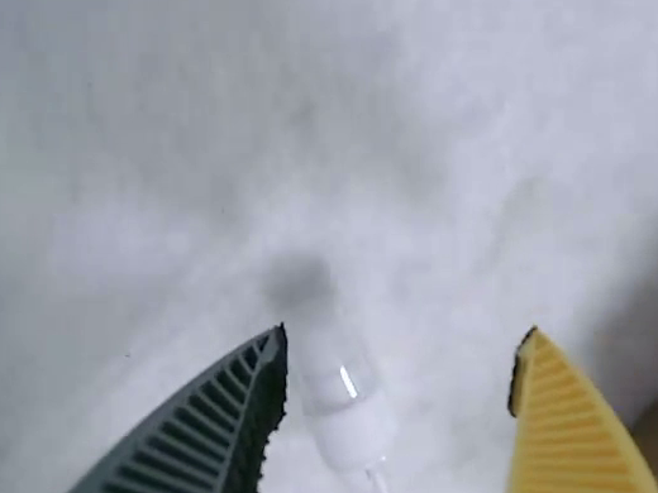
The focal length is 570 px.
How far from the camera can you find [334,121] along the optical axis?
0.17 metres

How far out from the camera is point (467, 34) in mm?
168

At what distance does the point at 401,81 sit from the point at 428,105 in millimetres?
11

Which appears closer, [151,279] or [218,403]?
[218,403]

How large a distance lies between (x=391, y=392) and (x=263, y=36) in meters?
0.11

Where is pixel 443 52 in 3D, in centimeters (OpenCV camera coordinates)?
(3.3, -5.7, 16.7)

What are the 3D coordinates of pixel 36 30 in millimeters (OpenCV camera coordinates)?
(-77, -57, 152)

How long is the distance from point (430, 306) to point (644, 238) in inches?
2.88

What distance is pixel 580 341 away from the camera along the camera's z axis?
18.3 centimetres

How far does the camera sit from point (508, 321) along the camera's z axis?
0.588 ft

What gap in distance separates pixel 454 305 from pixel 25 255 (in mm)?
125

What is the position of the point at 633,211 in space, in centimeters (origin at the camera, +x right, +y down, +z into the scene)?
(9.7, -1.1, 18.1)

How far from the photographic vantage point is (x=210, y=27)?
0.16 m

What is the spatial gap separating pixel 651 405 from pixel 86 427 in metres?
0.18

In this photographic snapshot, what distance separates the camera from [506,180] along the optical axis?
174 millimetres

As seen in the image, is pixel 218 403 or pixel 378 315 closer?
pixel 218 403

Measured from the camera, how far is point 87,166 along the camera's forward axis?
15.7 centimetres

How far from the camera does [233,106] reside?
161mm

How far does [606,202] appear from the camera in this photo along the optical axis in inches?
7.07

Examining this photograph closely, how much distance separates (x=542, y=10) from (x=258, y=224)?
0.10 meters
